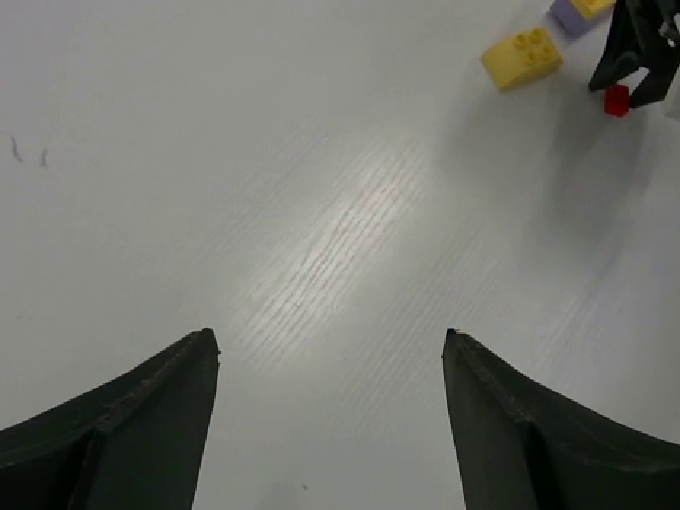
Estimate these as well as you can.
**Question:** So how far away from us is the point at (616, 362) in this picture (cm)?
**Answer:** 40

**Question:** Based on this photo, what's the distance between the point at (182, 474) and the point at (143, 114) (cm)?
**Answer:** 31

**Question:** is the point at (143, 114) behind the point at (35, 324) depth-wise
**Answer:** yes

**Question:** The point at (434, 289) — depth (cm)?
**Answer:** 39

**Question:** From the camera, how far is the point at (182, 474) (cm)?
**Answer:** 12

